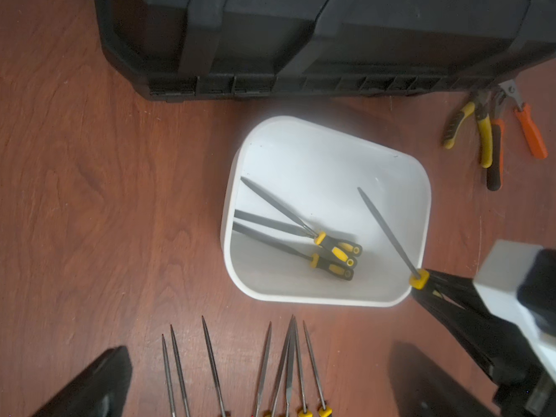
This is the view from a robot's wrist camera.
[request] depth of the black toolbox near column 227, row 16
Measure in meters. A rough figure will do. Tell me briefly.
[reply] About 0.14 m.
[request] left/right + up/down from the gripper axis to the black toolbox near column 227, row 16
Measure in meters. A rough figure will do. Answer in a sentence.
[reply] Move 0.02 m left and 0.10 m up.
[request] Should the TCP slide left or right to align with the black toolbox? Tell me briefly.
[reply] Left, as far as I can tell.
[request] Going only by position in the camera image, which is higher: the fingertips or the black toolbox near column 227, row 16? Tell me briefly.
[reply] The black toolbox near column 227, row 16 is higher in the camera image.
